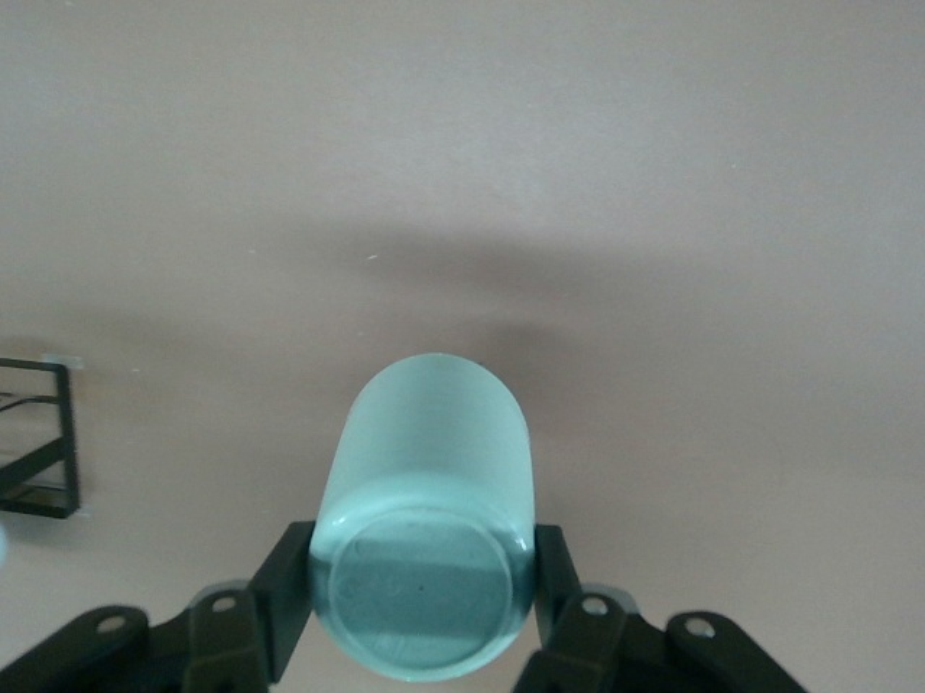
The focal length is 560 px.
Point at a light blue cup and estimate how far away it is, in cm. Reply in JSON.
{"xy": [422, 542], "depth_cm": 13.4}
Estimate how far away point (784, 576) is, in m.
0.458
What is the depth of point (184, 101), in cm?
37.8
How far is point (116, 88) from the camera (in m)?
0.377
